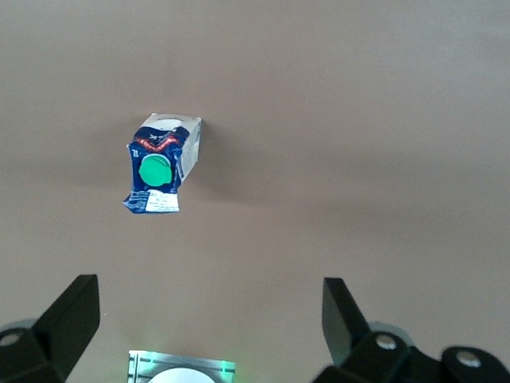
How far do the fingertips need to slide left or right to match up with the milk? In mm, please. Reply in plain English.
Answer: I need to move sideways to line up with the milk, and the move is 68 millimeters to the left.
Figure out if the end effector must move up or down in its own image frame to point at the milk. Reply in plain English.
Answer: In this camera frame, the fingers aim at the milk once they move up.
How far must I push the gripper forward so the fingertips line up with the milk? In mm, please. Reply in plain English.
Answer: Projected onto the approach axis, the distance from the fingertips to the milk comes to 238 millimeters.
